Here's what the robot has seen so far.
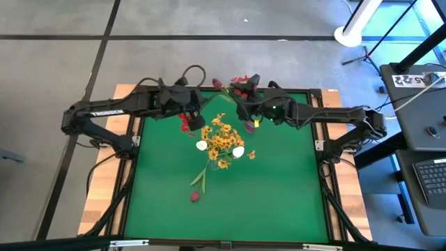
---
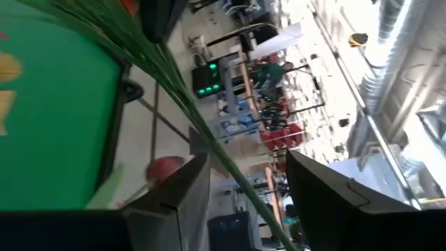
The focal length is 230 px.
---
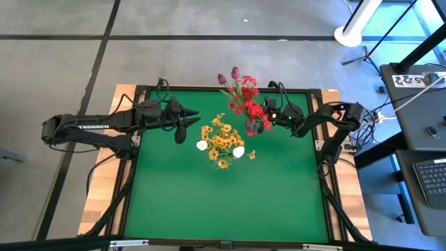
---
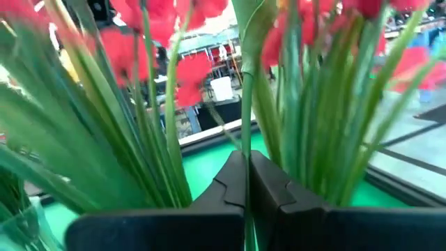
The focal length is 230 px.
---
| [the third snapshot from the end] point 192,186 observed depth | 7 centimetres |
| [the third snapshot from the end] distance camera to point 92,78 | 48 centimetres |
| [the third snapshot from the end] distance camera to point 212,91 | 339 centimetres |
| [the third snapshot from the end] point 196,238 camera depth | 8 centimetres |
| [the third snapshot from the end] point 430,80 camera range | 279 centimetres |
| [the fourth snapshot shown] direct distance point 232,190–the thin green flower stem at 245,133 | 5 centimetres |
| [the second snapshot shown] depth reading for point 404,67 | 313 centimetres |
